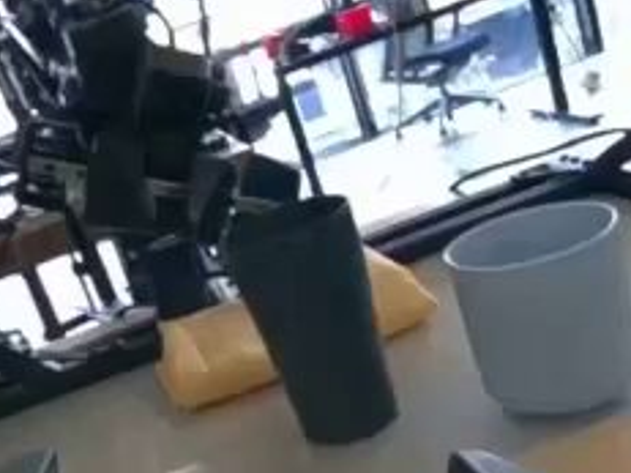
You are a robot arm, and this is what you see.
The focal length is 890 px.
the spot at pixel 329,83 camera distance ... 163.2 inches.
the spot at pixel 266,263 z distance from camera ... 19.8 inches.
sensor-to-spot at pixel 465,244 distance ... 20.3 inches.
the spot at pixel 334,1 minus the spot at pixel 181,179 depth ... 142.9 inches.
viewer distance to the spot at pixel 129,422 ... 25.3 inches.
